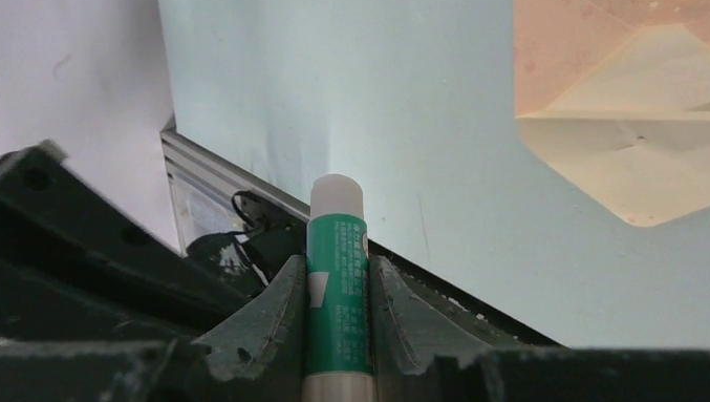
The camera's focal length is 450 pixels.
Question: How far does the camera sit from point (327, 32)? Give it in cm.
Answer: 39.8

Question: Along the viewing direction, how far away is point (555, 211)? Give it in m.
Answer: 0.318

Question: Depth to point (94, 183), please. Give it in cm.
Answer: 63.4

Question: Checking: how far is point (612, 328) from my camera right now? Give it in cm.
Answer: 31.9

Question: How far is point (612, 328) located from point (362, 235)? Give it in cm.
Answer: 26.3

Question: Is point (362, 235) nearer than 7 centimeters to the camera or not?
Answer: no

